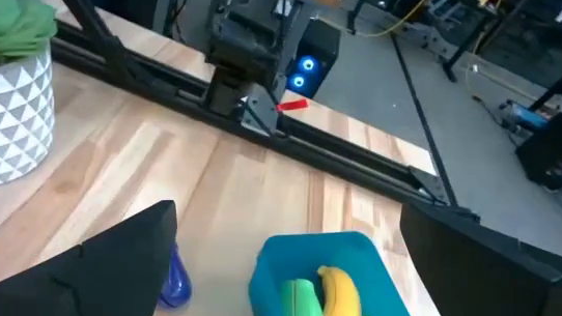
Say how much deeper the point at 518,39 sits than the point at 360,266. Answer in metres.
Answer: 4.10 m.
Work out how far the point at 437,6 is from the camera's viewpoint. Answer in metres.
Answer: 4.39 m.
distance camera the point at 445,42
Answer in metres.
Answer: 4.62 m.
Is it the point at 523,32 or the point at 429,288 that's farther from the camera?
Answer: The point at 523,32.
The point at 550,36 is how far from the camera? Answer in metres.
Answer: 4.36 m.
